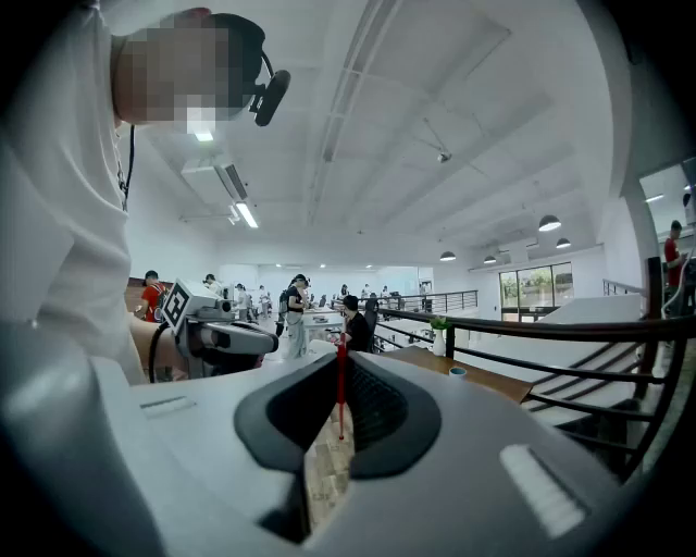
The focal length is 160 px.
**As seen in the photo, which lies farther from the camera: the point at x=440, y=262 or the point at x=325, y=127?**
point at x=440, y=262

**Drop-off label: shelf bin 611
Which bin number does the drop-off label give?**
The label gives bin number 611.

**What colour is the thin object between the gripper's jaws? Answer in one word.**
Red

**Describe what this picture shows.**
A wide-angle view from a gripper shows a thin red object between its dark jaws, a person in a white top and dark cap on the left, and a bright white room with other people, railings and hanging lamps behind.

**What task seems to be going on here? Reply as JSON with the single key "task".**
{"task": "handling a thin, stick-like object with a gripper"}

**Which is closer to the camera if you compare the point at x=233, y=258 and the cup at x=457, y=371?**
cup at x=457, y=371

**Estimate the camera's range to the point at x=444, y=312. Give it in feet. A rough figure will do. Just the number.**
22

